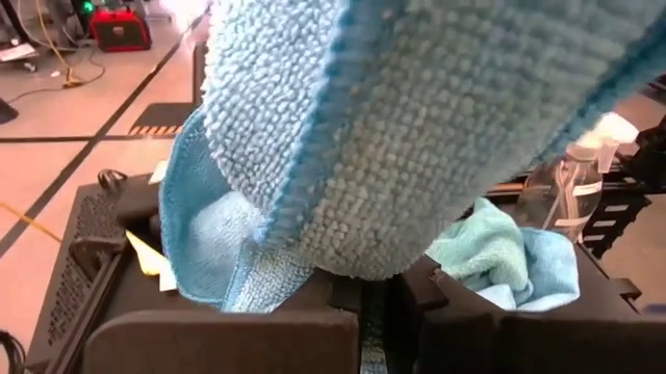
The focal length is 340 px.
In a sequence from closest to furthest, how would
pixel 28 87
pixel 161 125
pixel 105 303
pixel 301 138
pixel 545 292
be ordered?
pixel 301 138, pixel 545 292, pixel 105 303, pixel 161 125, pixel 28 87

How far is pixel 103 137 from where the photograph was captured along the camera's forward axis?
7.728 ft

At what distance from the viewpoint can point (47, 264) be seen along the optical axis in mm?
1512

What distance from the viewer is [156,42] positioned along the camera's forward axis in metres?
3.885

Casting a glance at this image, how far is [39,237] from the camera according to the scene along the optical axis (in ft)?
5.351

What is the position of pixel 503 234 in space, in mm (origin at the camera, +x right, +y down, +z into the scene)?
(184, 48, 369)

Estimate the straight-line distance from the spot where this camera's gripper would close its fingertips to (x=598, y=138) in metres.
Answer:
0.401

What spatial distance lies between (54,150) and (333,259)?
9.452 ft

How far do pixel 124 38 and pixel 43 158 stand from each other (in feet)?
6.491

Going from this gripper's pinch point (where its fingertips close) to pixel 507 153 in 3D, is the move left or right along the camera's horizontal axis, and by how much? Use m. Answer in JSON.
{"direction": "right", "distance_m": 0.020}

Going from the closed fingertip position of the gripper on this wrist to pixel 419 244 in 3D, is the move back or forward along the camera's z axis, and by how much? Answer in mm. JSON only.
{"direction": "back", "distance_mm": 40}

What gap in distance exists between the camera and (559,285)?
34.2 centimetres

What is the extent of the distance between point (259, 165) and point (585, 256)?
2.094ft

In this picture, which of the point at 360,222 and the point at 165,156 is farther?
the point at 165,156

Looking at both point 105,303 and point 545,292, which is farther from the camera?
point 105,303

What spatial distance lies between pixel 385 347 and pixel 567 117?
0.063 m

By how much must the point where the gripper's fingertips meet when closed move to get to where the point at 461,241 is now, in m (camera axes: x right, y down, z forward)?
(0.133, 0.039, 0.272)

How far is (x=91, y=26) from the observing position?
3.411 meters

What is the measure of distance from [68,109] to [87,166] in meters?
0.943

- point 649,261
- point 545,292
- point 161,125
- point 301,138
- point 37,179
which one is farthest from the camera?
point 161,125

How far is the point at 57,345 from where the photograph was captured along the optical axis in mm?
411

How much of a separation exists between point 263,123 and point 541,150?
51 mm

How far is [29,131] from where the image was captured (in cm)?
239.6

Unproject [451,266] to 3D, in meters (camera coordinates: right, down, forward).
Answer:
(0.119, 0.079, 0.348)

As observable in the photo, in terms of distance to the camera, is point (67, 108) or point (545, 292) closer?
point (545, 292)

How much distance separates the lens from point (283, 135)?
2.49 inches

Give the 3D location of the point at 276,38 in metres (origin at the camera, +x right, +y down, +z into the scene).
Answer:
(-0.011, -0.027, 0.061)
